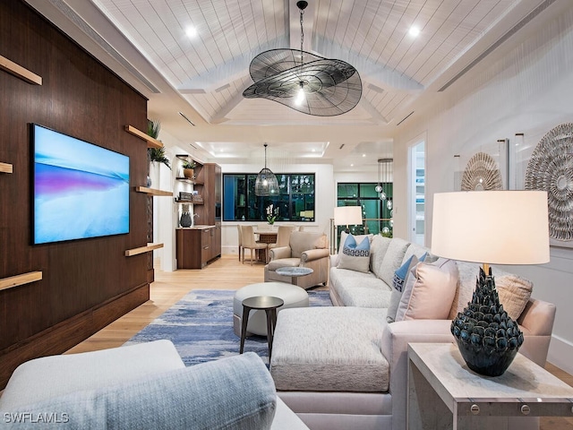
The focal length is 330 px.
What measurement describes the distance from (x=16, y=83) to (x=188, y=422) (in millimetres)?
2689

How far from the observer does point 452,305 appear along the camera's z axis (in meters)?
1.82

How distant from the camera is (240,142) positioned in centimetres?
740

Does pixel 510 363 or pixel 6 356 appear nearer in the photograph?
pixel 510 363

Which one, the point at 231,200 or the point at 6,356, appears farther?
the point at 231,200

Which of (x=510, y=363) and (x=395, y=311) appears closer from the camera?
(x=510, y=363)

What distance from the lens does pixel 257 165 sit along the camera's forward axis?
937 cm

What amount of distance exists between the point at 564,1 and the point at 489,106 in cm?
116

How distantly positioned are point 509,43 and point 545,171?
1.18m

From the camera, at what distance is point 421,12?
3.03 metres

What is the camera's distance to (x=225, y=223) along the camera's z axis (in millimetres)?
9352

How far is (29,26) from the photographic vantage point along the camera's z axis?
234 centimetres

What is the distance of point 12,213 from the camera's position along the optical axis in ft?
7.34

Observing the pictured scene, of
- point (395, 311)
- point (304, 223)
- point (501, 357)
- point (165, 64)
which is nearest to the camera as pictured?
point (501, 357)

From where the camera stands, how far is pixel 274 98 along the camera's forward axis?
318 centimetres

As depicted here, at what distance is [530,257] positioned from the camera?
4.08 ft

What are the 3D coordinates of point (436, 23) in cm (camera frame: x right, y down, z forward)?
(138, -177, 306)

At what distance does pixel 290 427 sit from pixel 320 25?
401 cm

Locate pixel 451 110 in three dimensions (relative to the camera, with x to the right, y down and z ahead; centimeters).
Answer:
(206, -130, 413)

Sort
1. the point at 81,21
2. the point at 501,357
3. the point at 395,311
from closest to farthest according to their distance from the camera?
the point at 501,357, the point at 395,311, the point at 81,21

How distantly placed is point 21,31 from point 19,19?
7 cm

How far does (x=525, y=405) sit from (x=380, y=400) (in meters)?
0.65

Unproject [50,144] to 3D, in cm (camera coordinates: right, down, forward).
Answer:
(-179, -53, 252)
